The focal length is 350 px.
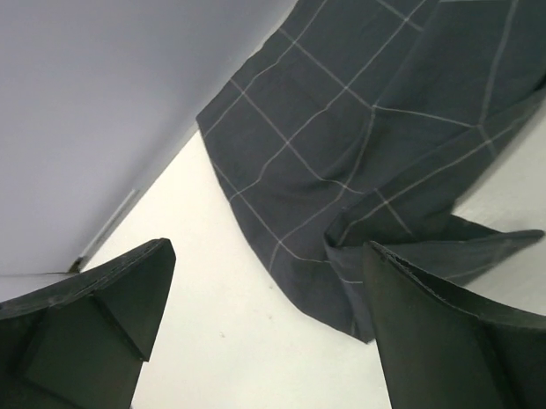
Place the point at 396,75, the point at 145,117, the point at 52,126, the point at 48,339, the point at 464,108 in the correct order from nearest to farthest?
the point at 48,339 → the point at 464,108 → the point at 396,75 → the point at 52,126 → the point at 145,117

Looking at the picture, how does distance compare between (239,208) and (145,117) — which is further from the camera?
(145,117)

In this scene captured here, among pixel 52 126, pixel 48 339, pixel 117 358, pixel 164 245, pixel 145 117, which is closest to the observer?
pixel 48 339

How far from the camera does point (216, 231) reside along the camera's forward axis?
0.44 m

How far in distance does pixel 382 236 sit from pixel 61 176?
0.41 metres

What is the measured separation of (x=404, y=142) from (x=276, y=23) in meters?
0.24

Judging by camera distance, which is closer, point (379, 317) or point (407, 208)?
point (379, 317)

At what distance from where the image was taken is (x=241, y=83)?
444 millimetres

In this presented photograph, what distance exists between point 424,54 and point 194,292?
0.38 m

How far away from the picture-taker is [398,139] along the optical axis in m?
0.34

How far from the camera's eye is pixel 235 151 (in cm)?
43.7

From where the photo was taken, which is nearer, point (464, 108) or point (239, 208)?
point (464, 108)

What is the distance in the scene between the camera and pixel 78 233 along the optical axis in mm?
555

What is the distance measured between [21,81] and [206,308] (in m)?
0.32

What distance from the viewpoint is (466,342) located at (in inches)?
2.39

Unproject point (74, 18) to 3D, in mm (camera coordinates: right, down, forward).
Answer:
(-193, -181, 334)

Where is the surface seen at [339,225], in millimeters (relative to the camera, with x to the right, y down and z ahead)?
(68, 22, 351)

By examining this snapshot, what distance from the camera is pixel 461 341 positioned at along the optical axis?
6.2 centimetres

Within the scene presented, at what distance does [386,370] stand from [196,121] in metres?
0.43

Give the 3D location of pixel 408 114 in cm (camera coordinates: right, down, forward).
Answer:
(13.2, -8.8, 33.4)

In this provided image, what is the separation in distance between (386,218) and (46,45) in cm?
36.9

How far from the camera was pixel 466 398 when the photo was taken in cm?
6.5

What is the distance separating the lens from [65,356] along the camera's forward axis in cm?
7.2
